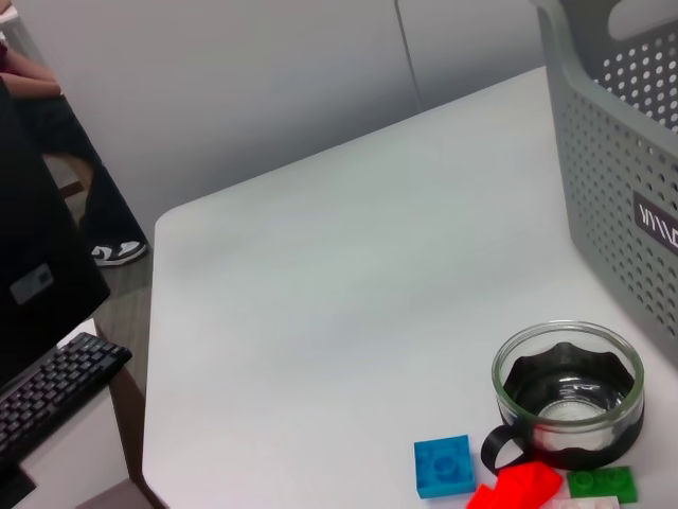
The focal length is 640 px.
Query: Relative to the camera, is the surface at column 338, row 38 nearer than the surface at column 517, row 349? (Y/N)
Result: N
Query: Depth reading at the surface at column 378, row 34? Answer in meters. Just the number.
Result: 0.737
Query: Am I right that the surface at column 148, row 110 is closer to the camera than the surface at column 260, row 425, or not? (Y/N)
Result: N
